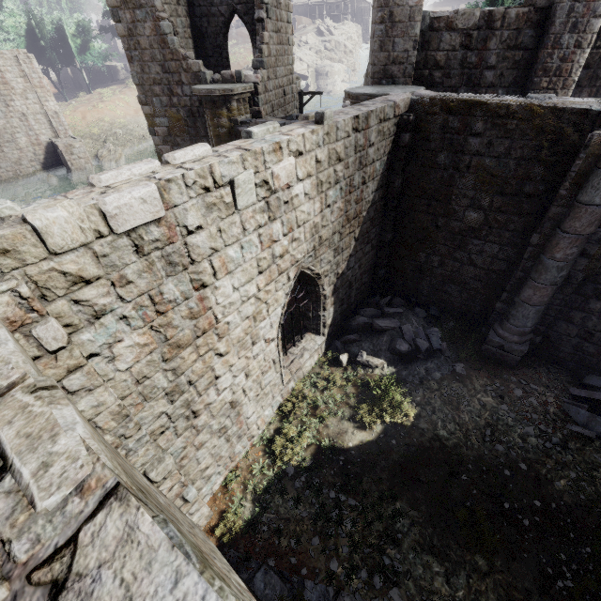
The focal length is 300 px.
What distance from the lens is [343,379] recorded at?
900 centimetres

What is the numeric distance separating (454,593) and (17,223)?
8704mm

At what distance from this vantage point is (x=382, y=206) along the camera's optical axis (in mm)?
9008

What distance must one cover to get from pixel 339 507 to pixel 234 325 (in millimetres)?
4811

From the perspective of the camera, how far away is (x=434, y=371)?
894 cm

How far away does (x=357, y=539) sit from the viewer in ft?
20.6

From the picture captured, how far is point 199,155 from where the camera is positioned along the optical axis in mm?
4184

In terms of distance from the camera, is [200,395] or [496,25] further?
[496,25]

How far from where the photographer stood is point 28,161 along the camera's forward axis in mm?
30234

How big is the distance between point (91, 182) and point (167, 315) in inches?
70.7

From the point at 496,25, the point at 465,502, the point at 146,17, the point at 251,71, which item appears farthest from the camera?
the point at 251,71

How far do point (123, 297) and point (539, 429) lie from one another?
9711 millimetres

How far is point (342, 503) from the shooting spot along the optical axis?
22.0 ft

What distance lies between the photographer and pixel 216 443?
6.39 m

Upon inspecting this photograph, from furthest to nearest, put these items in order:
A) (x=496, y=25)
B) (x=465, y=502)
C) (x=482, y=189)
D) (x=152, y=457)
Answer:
(x=496, y=25)
(x=482, y=189)
(x=465, y=502)
(x=152, y=457)

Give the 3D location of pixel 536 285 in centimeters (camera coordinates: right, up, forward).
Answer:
(595, 39, 757)

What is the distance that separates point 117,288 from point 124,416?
1684mm

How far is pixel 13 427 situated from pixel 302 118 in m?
6.38

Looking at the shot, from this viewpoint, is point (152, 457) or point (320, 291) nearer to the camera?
point (152, 457)

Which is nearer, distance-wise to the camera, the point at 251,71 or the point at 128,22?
the point at 128,22

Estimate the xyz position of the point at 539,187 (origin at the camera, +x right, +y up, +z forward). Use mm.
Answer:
(5598, 2651, 7039)

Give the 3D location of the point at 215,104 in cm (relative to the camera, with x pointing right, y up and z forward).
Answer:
(-346, 798, 1224)

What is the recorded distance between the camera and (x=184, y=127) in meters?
14.4
